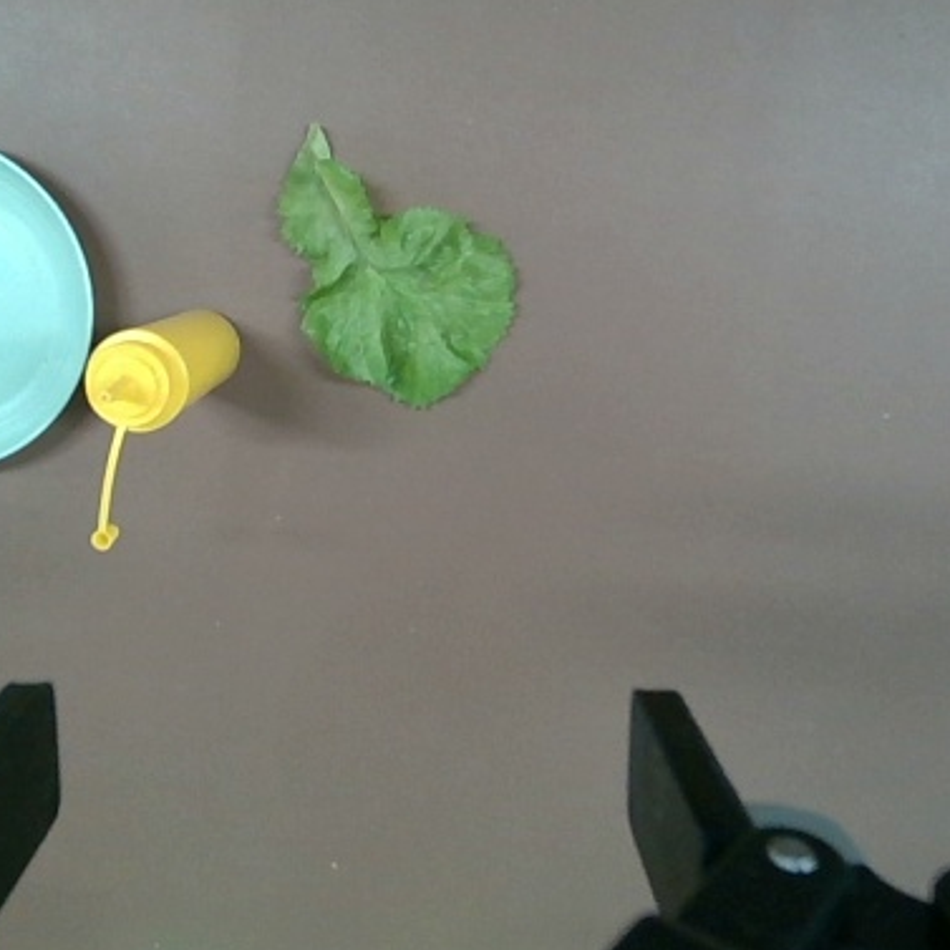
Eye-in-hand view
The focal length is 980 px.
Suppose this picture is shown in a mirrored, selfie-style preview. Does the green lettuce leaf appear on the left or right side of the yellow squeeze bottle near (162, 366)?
Left.
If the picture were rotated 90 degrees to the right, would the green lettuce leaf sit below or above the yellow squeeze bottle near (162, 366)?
Below.
